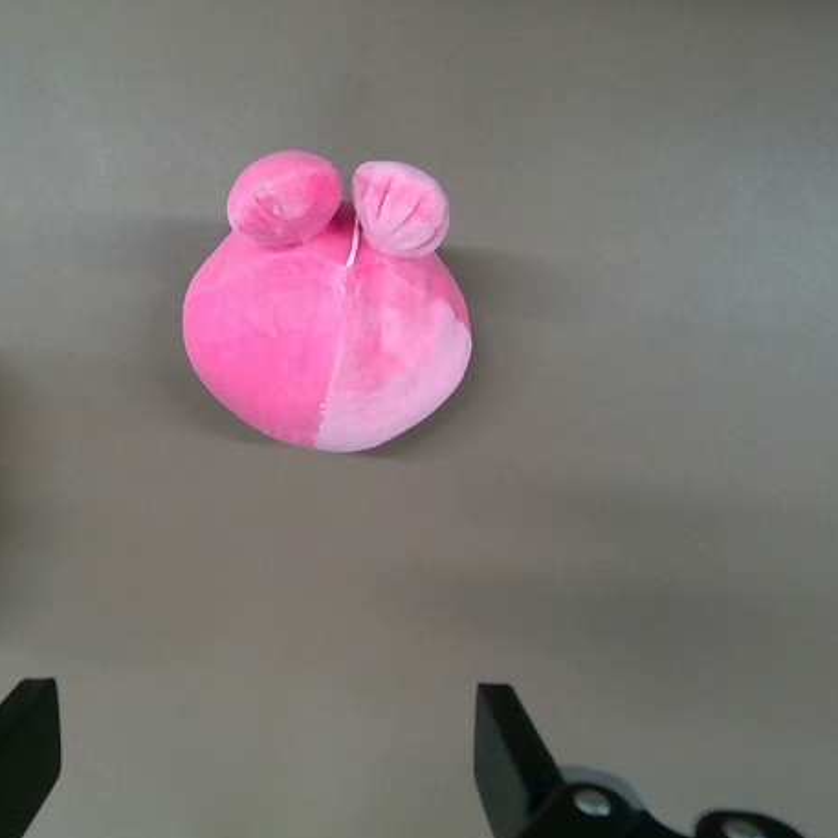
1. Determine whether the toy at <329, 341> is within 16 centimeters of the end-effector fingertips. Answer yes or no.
No
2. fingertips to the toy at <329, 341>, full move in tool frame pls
Right 1.7 centimeters, up 8.8 centimeters, forward 24.6 centimeters
